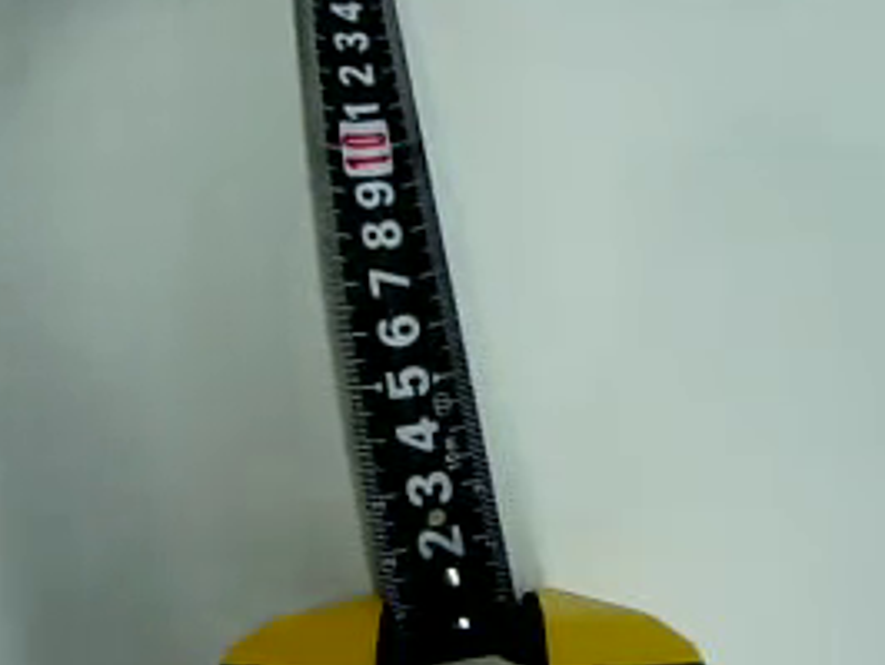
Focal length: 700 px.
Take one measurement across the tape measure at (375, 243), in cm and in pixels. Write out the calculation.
Real size ≈ 2.2 cm
Edge pixels: (323, 254), (437, 230)
Size in pixels = √((437 − 323)² + (254 − 230)²) = 116 px
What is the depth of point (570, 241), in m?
0.148
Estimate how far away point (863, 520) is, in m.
0.127
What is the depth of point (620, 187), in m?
0.152
